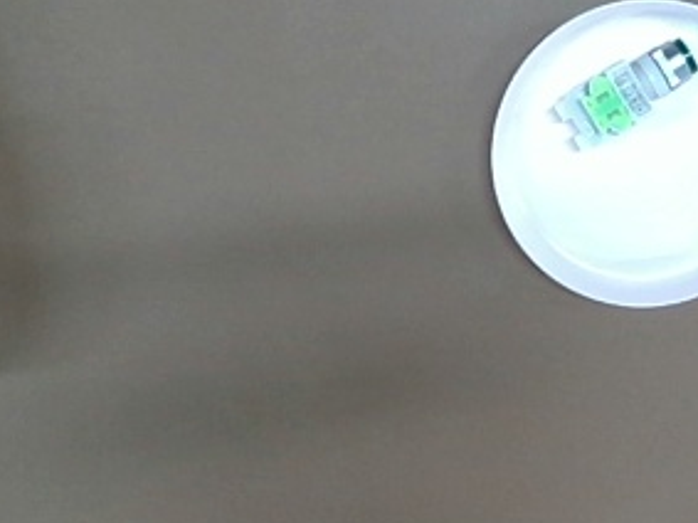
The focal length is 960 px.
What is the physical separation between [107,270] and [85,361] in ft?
0.21

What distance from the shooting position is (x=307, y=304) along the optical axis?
0.63 m

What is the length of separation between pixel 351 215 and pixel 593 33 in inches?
7.33

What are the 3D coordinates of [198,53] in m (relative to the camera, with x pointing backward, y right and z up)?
(-0.607, -0.090, 0.128)

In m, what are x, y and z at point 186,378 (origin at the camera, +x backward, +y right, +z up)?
(-0.650, -0.105, -0.077)

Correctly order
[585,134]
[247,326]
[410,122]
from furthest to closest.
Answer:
[247,326] → [410,122] → [585,134]

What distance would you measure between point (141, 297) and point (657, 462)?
353 mm

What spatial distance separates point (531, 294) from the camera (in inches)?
23.57

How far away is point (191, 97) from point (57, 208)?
0.376ft

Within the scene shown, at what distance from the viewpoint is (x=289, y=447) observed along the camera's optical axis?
647 millimetres

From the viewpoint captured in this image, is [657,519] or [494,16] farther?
[657,519]

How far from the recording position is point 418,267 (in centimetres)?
60.8

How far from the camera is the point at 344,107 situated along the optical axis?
23.50 inches

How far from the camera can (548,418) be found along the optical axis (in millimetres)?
612

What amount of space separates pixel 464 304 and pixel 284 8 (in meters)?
0.21

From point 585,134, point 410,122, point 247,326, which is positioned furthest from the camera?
point 247,326

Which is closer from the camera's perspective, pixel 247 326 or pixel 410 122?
pixel 410 122

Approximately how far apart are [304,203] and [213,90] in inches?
3.51

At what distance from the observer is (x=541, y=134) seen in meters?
0.57

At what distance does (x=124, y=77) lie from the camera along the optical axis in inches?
24.34

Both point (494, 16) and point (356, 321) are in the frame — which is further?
point (356, 321)

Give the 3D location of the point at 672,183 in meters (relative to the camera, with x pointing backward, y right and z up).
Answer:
(-0.567, 0.199, 0.048)

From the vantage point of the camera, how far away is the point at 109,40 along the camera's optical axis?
615 mm
